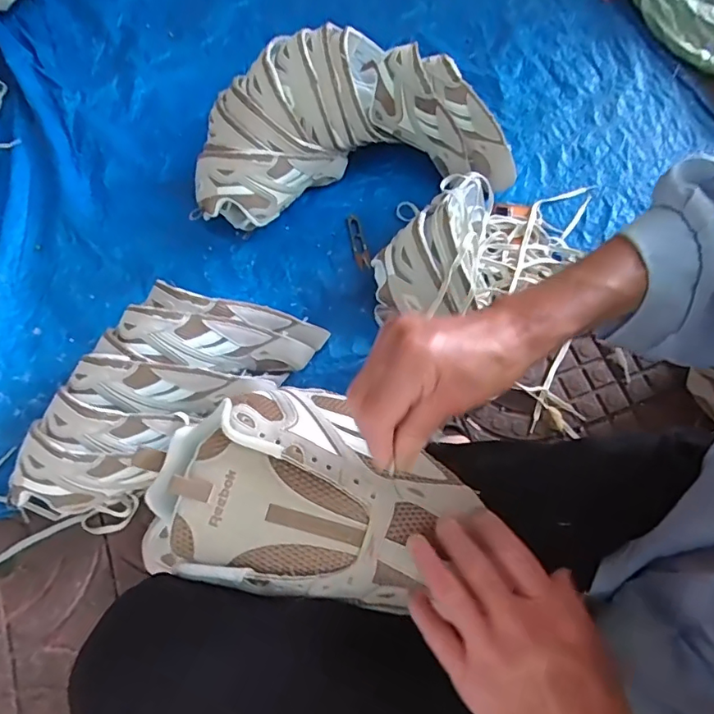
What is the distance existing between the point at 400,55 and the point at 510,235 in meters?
0.313

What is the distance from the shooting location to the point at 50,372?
2.423 ft

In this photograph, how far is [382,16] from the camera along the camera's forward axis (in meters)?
1.034

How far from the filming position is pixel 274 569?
319 mm

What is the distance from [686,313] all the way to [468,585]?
21.2 cm

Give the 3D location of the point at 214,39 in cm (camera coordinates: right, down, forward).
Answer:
(-27.0, -60.1, 97.9)

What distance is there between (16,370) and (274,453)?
596 millimetres

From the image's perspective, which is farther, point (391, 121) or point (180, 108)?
point (180, 108)

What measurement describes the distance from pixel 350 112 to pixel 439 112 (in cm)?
13.0

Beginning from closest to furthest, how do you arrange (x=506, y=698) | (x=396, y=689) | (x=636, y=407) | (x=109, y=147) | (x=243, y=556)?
(x=506, y=698), (x=396, y=689), (x=243, y=556), (x=636, y=407), (x=109, y=147)

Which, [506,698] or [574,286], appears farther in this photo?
[574,286]

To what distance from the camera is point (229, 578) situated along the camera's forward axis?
31.4 centimetres

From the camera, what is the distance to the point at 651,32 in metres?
0.975

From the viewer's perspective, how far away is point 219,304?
0.629 meters

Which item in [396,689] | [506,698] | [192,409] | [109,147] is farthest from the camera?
[109,147]

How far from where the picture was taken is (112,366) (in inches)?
23.17

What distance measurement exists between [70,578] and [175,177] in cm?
63.9

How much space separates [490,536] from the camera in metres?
0.288

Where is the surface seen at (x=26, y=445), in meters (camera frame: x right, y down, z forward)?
(-0.373, 0.099, 0.582)

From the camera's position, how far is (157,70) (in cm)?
95.2

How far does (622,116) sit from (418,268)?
0.592 metres

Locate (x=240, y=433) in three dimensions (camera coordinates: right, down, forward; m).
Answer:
(-0.075, 0.049, 0.329)
